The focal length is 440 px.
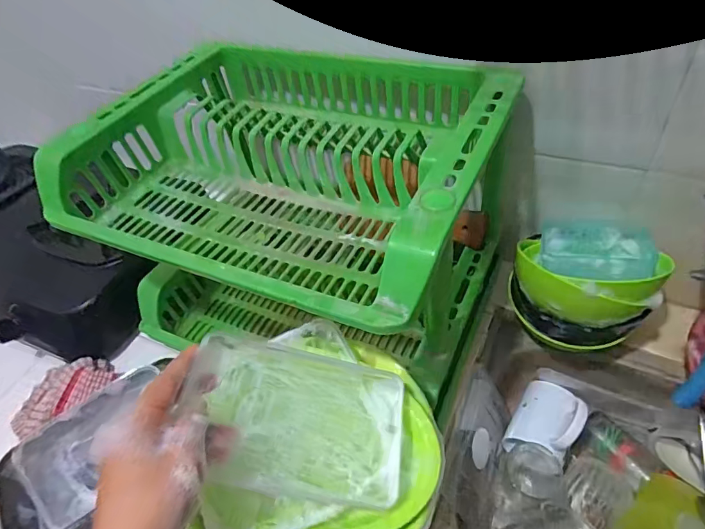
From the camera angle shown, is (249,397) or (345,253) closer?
(249,397)

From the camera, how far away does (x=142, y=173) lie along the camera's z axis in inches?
24.12

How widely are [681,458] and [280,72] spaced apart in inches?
31.41

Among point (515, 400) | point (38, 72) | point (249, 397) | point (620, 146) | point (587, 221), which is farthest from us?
point (38, 72)

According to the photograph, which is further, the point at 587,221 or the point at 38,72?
the point at 38,72

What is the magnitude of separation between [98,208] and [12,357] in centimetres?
100.7

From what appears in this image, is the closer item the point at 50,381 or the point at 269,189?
the point at 269,189

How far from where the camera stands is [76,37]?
135.0 centimetres

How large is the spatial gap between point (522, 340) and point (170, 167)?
1.885 feet

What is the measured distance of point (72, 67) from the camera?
1339mm

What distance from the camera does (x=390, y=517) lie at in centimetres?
36.0

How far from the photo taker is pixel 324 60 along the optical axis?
0.611 metres

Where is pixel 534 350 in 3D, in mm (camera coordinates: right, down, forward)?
(279, 131, 656)

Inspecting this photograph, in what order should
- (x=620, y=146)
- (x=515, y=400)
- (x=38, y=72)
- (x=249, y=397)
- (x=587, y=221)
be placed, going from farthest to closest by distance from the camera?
(x=38, y=72) → (x=515, y=400) → (x=587, y=221) → (x=620, y=146) → (x=249, y=397)

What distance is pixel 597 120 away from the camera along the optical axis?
1.724 feet

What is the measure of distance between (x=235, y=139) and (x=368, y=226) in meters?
0.233

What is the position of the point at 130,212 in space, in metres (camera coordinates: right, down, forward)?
(-0.281, -0.066, 0.579)

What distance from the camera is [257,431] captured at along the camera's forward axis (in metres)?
0.367

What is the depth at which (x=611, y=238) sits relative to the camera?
1.895 ft

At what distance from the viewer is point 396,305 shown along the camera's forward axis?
35.2 cm

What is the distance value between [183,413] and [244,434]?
58mm

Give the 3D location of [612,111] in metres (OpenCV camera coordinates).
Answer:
(0.313, -0.184, 0.511)

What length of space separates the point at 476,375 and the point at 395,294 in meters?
0.300
